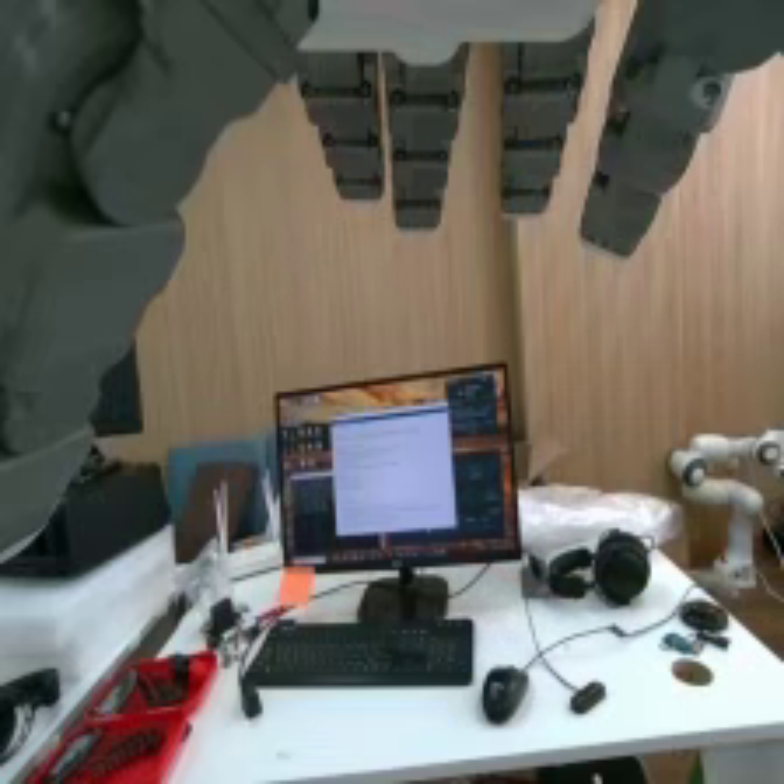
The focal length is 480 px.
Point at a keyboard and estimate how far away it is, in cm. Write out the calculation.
Position in the image: (418, 652)
Opposite edges: (256, 656), (470, 652)
Size in pixels = √((470 − 256)² + (656 − 652)²) = 214 px
Actual size ≈ 42.7 cm
Depth = focal length × actual size ÷ size in pixels = 480 × 42.7 ÷ 214 = 95.8 cm
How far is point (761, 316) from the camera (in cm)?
247.8
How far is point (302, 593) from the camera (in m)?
1.074
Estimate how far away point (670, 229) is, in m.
2.425
